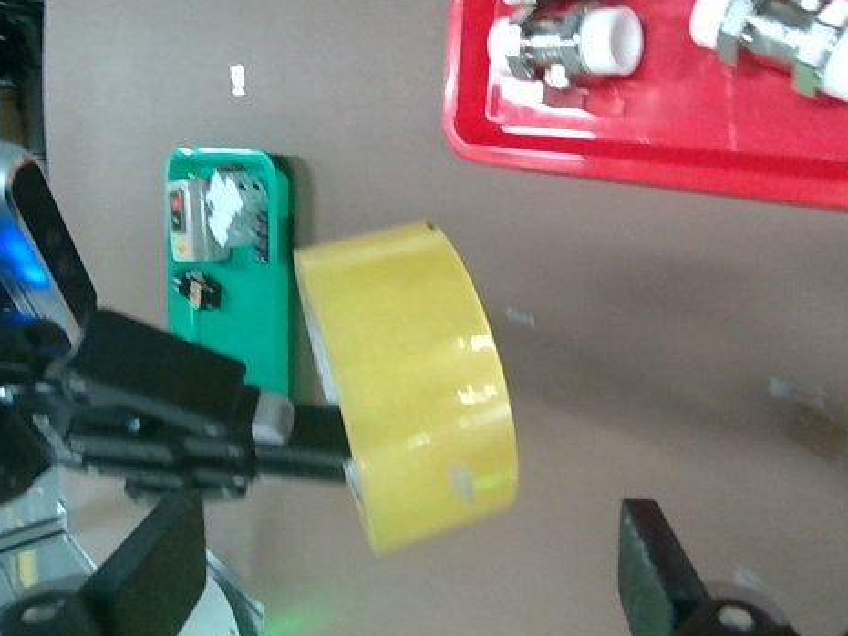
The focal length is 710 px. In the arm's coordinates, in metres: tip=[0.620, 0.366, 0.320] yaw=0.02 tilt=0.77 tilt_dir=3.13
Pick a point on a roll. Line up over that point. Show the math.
Roll: at (411, 378)
Spot straight below the gripper: (838, 319)
Error right in the picture: about -0.083 m
Error up in the picture: about 0.003 m
Picture right, in the arm's axes = (cos(yaw), sin(yaw)) = (cos(0.02), sin(0.02)) = (1.000, 0.020)
Picture up, in the arm's axes = (-sin(yaw), cos(yaw)) = (-0.020, 1.000)
Move = error right * picture right + error up * picture up = -0.083 * (1.000, 0.020) + 0.003 * (-0.020, 1.000) = (-0.083, 0.001) m
Target = tip + move = (0.620, 0.366) + (-0.083, 0.001) = (0.537, 0.367) m
Distance to move = sqrt((-0.083)^2 + 0.001^2) = 0.083 m
Already lined up (within 0.02 m)? 0.083 >= 0.02, so no
